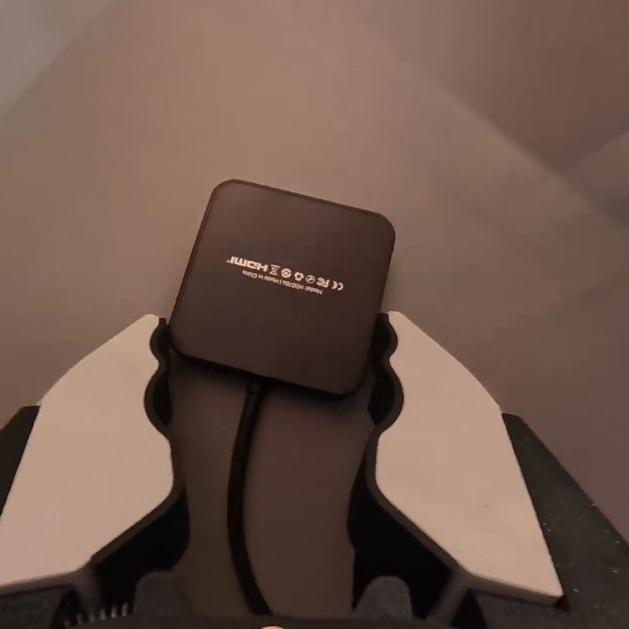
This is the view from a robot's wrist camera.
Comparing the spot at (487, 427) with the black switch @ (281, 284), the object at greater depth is the black switch @ (281, 284).
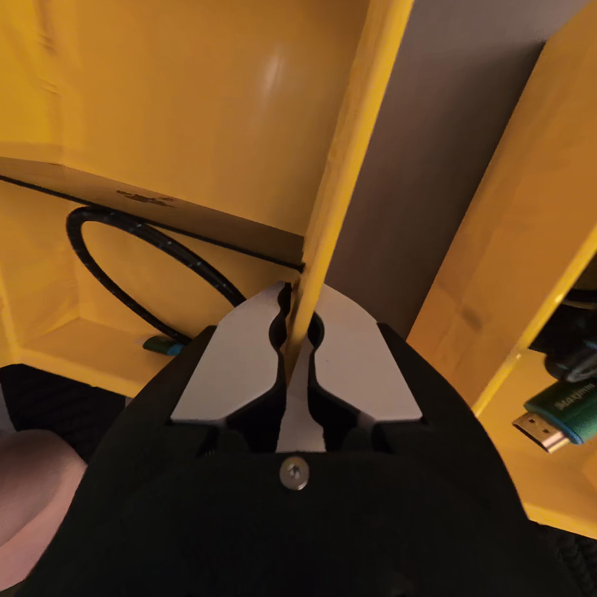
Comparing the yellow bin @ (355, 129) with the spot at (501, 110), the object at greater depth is the spot at (501, 110).
